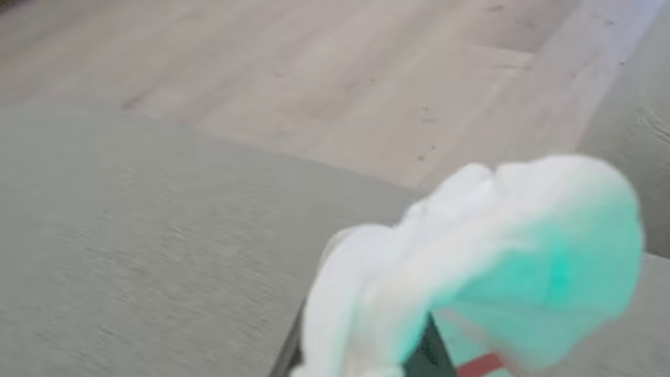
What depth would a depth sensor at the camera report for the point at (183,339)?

0.231 m

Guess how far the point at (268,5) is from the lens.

1.444 m

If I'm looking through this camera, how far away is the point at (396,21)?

1.245 m

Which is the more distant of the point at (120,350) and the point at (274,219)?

The point at (274,219)

